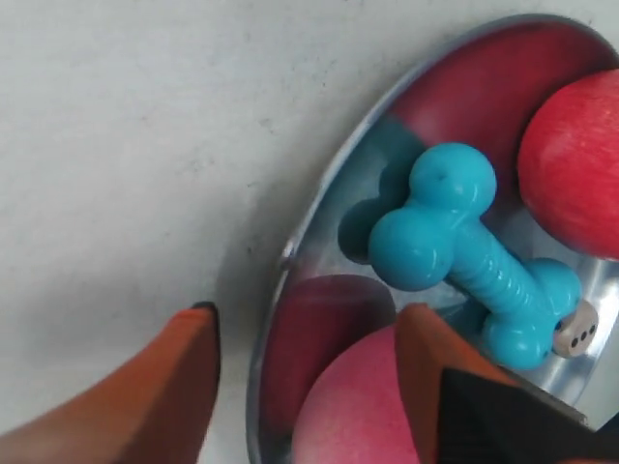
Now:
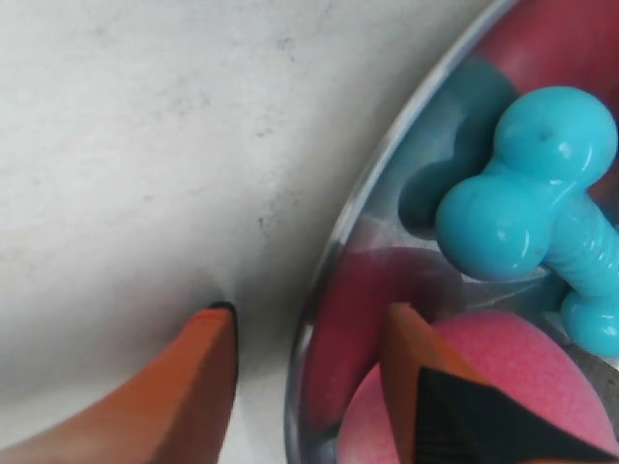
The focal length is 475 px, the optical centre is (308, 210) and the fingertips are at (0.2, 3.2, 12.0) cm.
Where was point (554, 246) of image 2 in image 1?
[459, 262]
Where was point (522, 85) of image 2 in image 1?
[428, 142]
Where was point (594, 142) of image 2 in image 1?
[478, 182]
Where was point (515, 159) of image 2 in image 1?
[423, 195]
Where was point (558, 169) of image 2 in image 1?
[454, 201]
